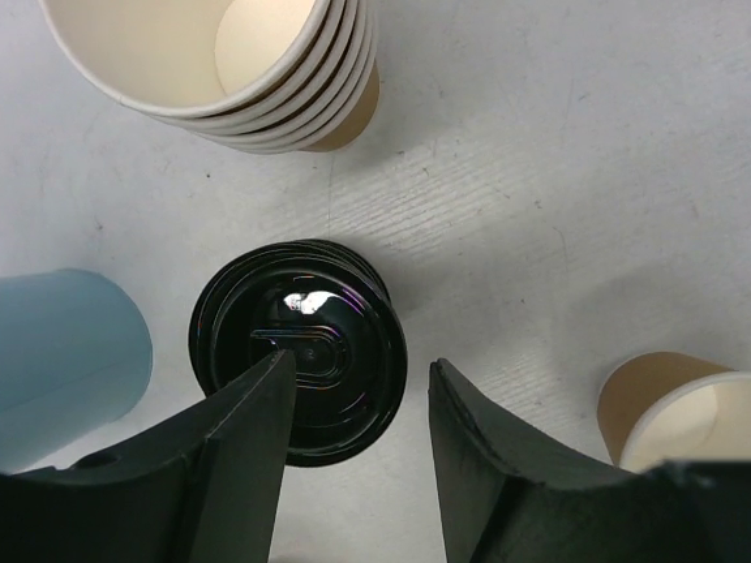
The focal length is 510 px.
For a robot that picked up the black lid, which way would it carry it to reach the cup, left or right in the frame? Right
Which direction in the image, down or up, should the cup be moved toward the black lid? Up
